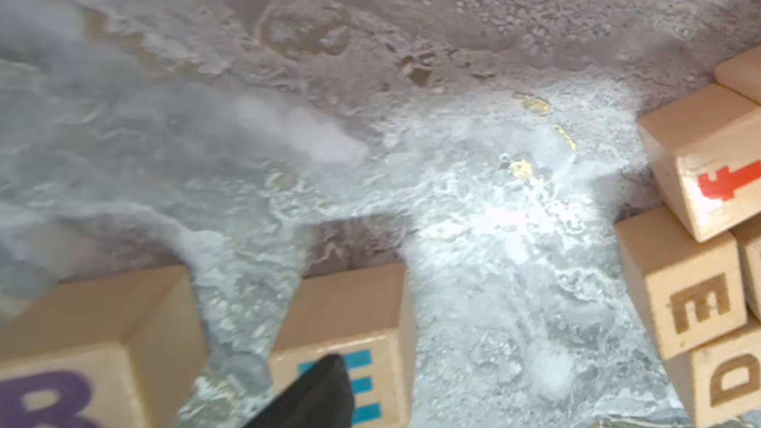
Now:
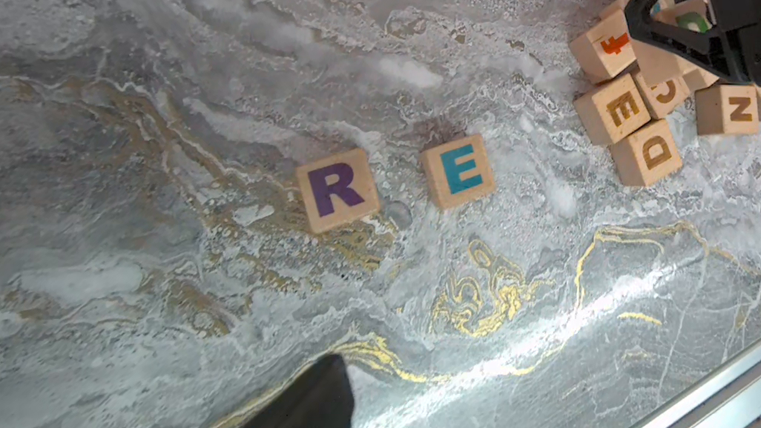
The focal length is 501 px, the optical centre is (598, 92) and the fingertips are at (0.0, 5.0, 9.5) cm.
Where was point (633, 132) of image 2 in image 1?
[705, 344]
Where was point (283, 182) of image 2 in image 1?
[13, 302]
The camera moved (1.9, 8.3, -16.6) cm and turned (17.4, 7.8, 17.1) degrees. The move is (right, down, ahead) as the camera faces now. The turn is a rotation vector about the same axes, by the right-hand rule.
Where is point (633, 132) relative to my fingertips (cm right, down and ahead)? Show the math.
In image 1: (705, 344)
Lens distortion: small
Corrected for the turn = (705, 344) rotated by (-17.4, -7.8, -17.1) degrees = (758, 515)
Parallax in y = 515 - 132 = 383 px
Pixels from centre = 515 - 92 = 423 px
Depth = (focal length × move down - pixels from centre × move ahead) / parallax = (501 × 8.3 - 423 × (-16.6)) / 383 = (4158.3 - (-7021.8)) / 383 = 11180.1 / 383 = 29.2 cm
Right of the camera = (x - centre x) × depth / focal length = (633 - 598) × 29.2 / 501 = 2.0 cm
Down from the camera = (y - centre y) × depth / focal length = (132 - 92) × 29.2 / 501 = 2.3 cm
From the fingertips = (right, down, depth) - fingertips = (2.0, 2.3, 29.2) - (0.0, 5.0, 9.5) = (2.0, -2.7, 19.7) cm
Between the fingers? no
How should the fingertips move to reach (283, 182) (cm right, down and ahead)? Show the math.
In image 1: (13, 302)
Lens distortion: small
Corrected for the turn = (13, 302) rotated by (-17.4, -7.8, -17.1) degrees = (-254, 901)
Parallax in y = 901 - 182 = 719 px
Pixels from centre = 901 - 92 = 809 px
Depth = (focal length × move down - pixels from centre × move ahead) / parallax = (501 × 8.3 - 809 × (-16.6)) / 719 = (4158.3 - (-13429.4)) / 719 = 17587.7 / 719 = 24.5 cm
Right of the camera ≈ -15.4 cm
Down from the camera ≈ 4.2 cm
From the fingertips = (right, down, depth) - fingertips = (-15.4, 4.2, 24.5) - (0.0, 5.0, 9.5) = (-15.4, -0.8, 15.0) cm
Between the fingers? no
